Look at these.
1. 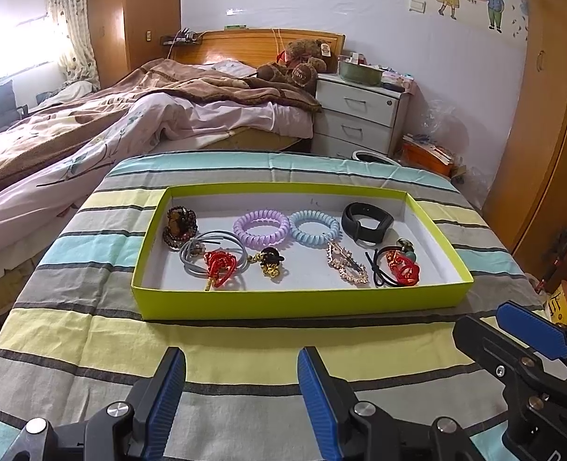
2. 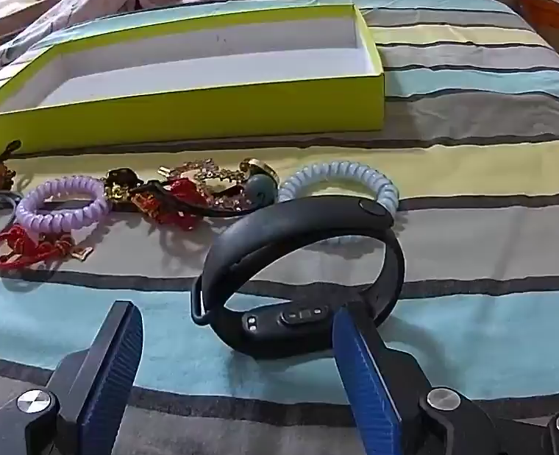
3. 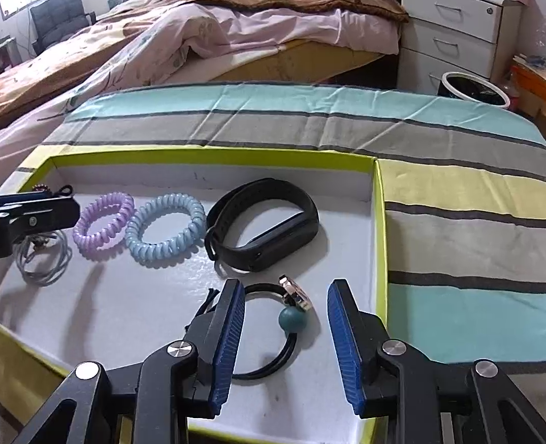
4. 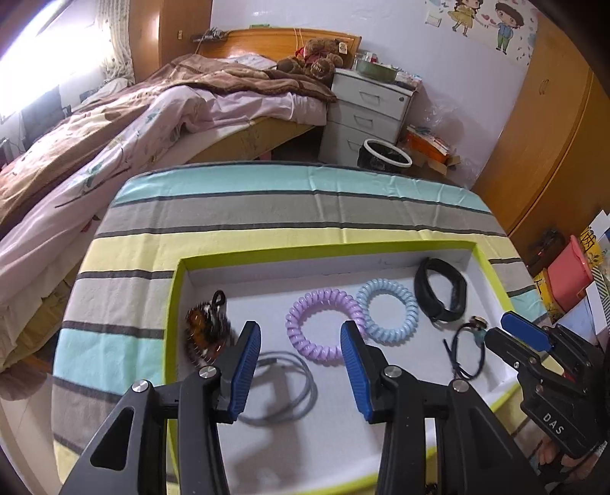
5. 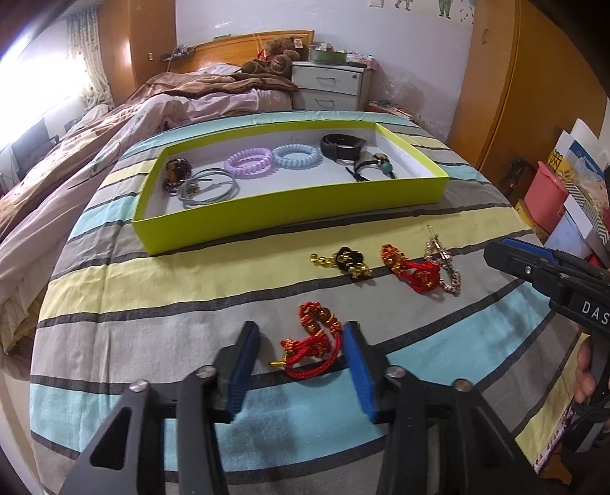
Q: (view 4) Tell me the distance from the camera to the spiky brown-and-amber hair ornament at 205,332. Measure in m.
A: 0.132 m.
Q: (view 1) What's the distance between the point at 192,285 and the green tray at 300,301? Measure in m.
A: 0.089 m.
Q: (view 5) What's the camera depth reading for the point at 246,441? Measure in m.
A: 0.088 m.
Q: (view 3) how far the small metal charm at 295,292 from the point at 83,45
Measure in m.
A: 1.504 m.
